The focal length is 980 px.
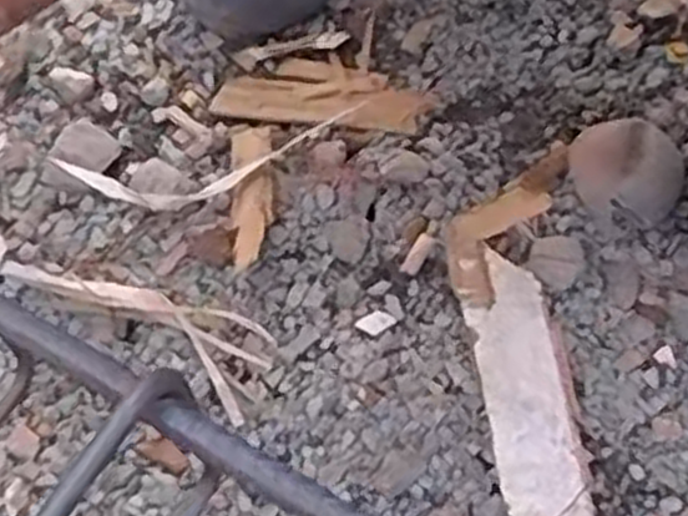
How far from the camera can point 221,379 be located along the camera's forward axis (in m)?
0.501

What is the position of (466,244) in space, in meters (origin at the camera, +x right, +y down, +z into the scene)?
(0.064, -0.007, 0.509)

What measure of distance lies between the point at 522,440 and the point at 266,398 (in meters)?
0.130

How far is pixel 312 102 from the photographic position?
1.909 feet

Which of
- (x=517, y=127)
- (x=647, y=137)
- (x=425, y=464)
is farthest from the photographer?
(x=517, y=127)

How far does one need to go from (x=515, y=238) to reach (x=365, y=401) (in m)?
0.118

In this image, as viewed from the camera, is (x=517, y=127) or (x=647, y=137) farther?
(x=517, y=127)

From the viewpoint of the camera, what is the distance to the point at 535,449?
1.492 ft

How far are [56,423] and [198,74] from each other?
0.235m

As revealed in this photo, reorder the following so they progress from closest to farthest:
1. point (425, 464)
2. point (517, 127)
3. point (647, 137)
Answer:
1. point (425, 464)
2. point (647, 137)
3. point (517, 127)

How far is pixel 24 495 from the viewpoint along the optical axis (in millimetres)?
480

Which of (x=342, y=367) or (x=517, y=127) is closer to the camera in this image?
(x=342, y=367)

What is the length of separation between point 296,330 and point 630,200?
0.614ft

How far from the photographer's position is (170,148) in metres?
0.577

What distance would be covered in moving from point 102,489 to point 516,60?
13.27 inches

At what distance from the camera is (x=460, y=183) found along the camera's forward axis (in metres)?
0.538

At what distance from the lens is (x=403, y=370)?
49.2cm

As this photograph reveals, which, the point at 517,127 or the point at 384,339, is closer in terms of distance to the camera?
the point at 384,339

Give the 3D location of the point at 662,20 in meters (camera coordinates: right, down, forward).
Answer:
(0.185, -0.138, 0.561)

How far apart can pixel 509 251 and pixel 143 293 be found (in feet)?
0.637

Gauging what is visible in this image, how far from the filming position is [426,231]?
53.0 centimetres

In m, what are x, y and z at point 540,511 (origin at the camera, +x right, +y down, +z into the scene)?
(0.088, 0.114, 0.438)

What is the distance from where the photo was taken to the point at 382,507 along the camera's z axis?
0.455m
